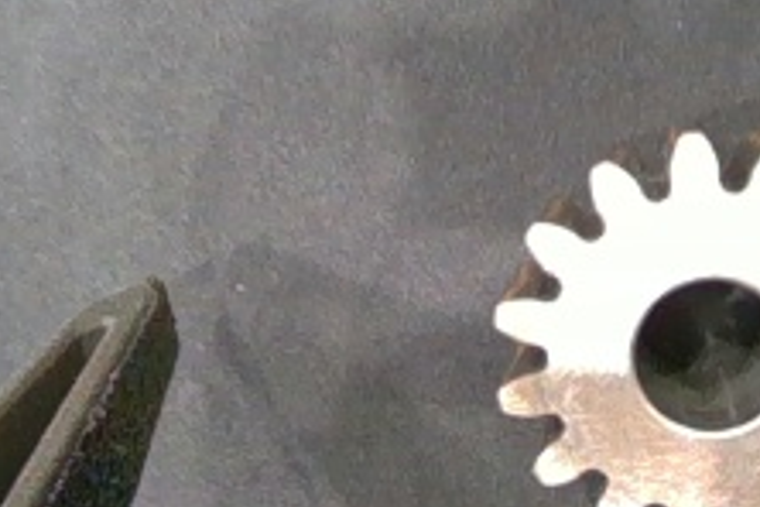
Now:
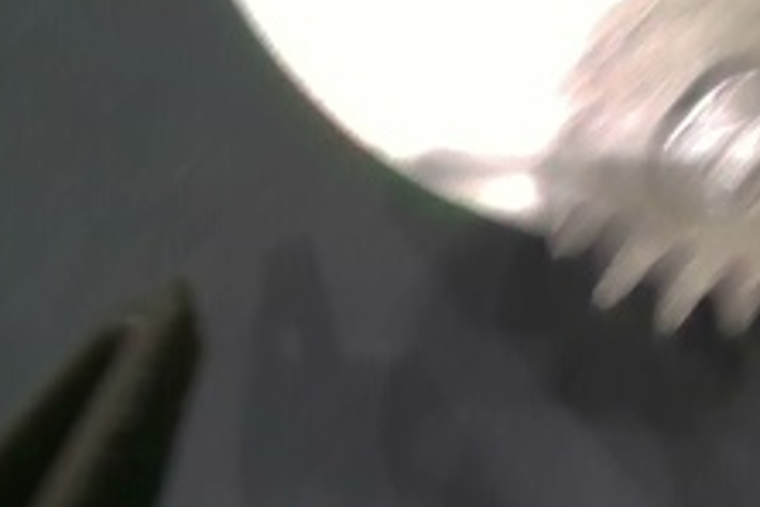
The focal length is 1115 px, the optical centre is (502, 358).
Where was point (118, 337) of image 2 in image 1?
on the gripper
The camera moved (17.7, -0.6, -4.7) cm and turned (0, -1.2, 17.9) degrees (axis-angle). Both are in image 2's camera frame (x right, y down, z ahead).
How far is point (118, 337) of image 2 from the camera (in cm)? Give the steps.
Same point in image 1: it moves with the camera, so can't triangulate
Depth: about 11.1 cm
